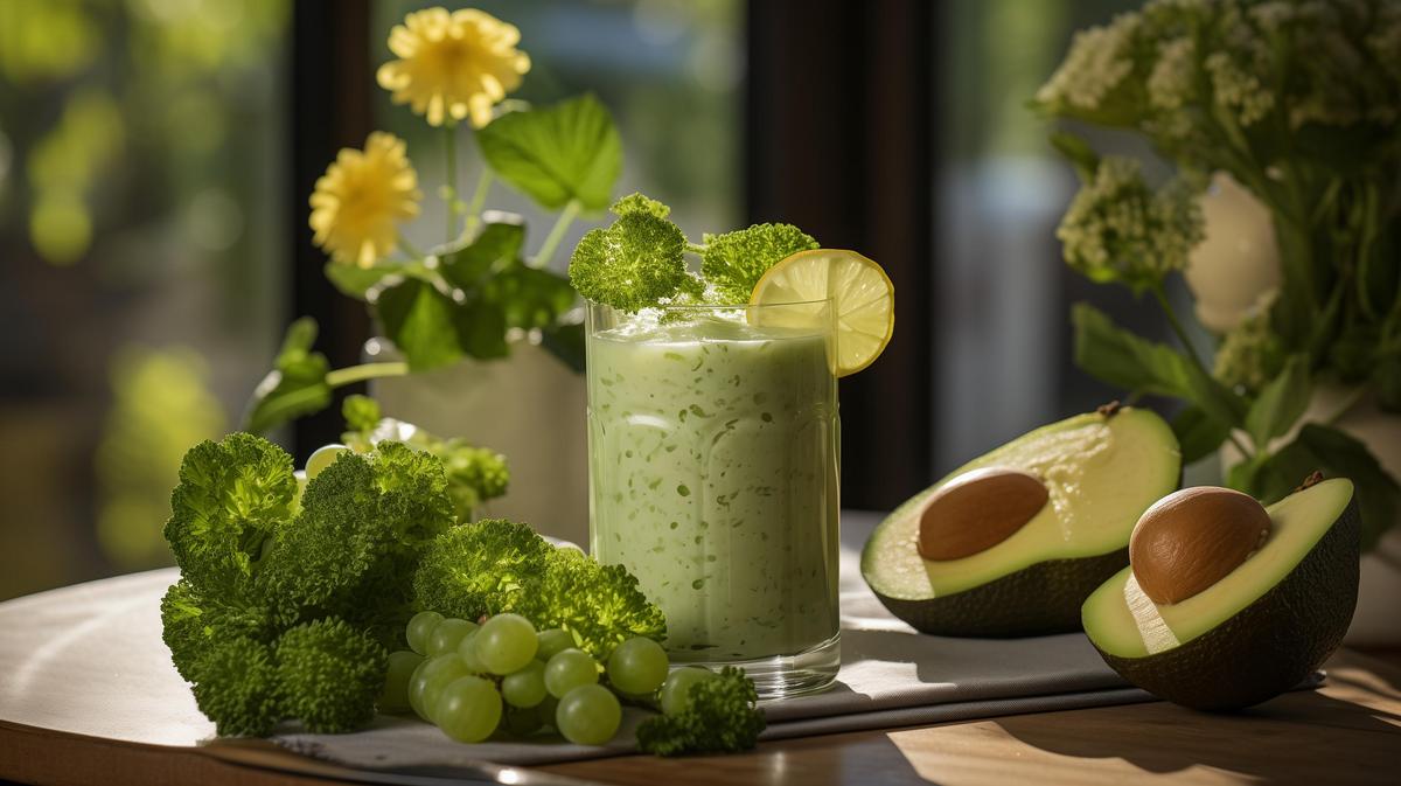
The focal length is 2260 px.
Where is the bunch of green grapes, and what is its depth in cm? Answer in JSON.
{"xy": [525, 679], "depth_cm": 60.1}
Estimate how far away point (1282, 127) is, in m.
0.792
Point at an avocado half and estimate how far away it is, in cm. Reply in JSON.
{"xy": [1041, 548], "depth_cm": 73.1}
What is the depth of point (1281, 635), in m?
0.627
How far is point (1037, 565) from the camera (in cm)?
72.6
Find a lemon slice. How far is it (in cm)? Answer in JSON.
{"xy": [845, 293], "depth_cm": 67.3}
